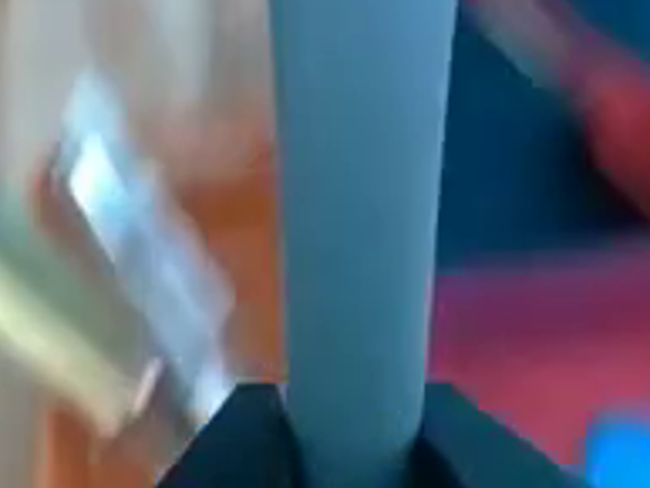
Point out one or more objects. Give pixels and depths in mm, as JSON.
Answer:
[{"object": "grey utensil", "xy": [362, 28], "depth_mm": 82}]

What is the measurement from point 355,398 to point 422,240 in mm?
14

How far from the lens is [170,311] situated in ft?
1.426

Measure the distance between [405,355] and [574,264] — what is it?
35.1 centimetres

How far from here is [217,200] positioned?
0.495 meters

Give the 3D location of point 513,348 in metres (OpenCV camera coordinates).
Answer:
(0.079, 0.044, 0.470)

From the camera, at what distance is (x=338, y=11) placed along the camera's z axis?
81 mm

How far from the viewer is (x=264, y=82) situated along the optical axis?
22.71 inches

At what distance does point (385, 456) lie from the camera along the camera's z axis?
9.4cm

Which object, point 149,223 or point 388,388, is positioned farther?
point 149,223

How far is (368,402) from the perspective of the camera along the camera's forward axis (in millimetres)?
92

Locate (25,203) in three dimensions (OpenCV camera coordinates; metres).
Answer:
(-0.125, -0.017, 0.450)

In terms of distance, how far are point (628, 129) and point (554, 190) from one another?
0.048 metres

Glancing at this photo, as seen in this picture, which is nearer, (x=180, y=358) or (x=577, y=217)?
(x=180, y=358)

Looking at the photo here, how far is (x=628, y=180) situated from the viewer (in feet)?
1.652

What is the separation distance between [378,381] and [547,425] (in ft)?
1.254

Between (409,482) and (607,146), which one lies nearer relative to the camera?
(409,482)

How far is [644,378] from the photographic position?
1.540 feet
